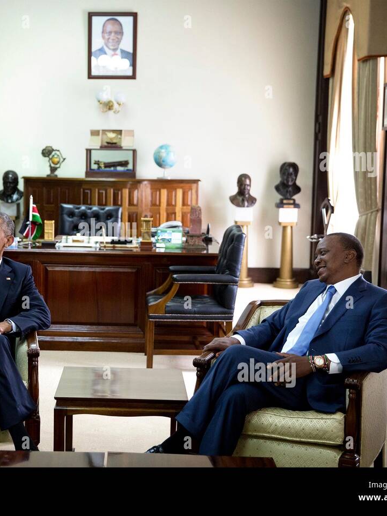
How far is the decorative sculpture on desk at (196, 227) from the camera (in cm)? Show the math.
Endpoints: (192, 205), (197, 251)
Physical size ≈ 40.9 cm
Size in the image = √((197 − 192)² + (251 − 205)²) = 46 px
Focal length ≈ 750 px
Distance = focal length × physical size ÷ size in the image = 750 × 40.9 ÷ 46 = 666.8 cm
